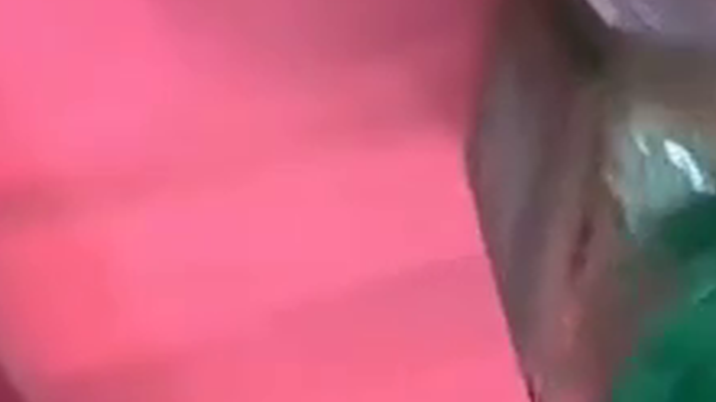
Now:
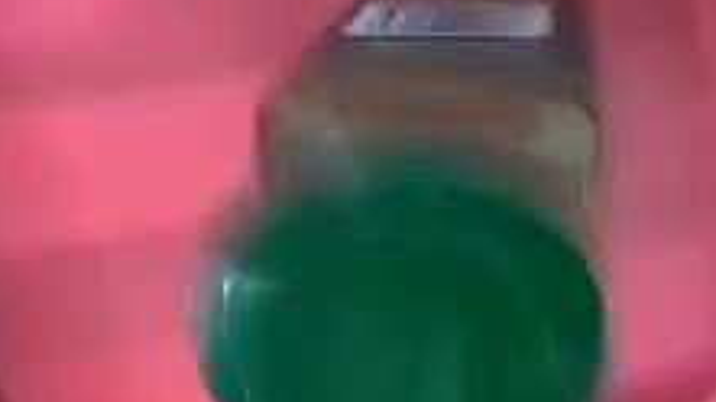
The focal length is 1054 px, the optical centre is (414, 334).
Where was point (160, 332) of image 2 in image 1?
out of view
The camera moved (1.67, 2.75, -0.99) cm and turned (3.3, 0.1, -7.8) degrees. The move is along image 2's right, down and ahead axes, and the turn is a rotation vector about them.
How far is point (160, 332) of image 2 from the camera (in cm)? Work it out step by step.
In image 1: out of view, so can't triangulate
Depth by eye ≈ 23.6 cm
